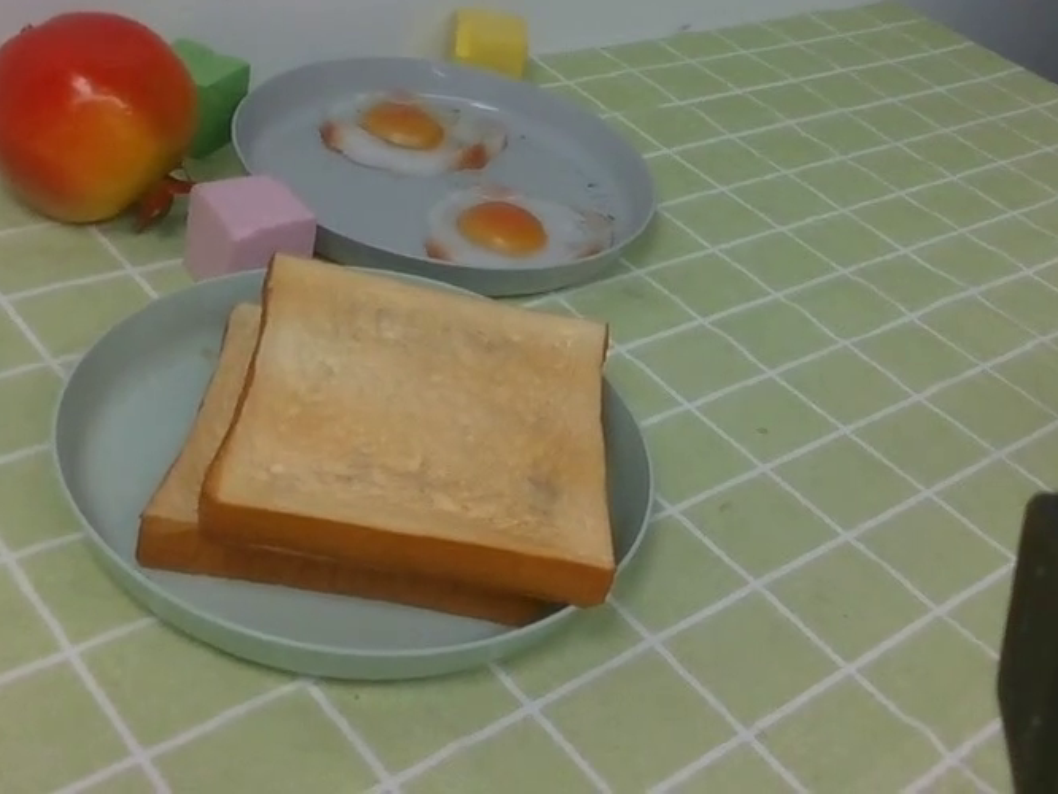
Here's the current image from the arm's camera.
What width must the gripper clear to close on the lilac block? A rough figure will do. Answer in a sentence. Answer: The breadth of the lilac block is about 5cm.
Pick the nearer of the toast plate at pixel (334, 637) and the lilac block. Answer in a sentence. Answer: In the comparison between the toast plate at pixel (334, 637) and the lilac block, the closer to the camera is the toast plate.
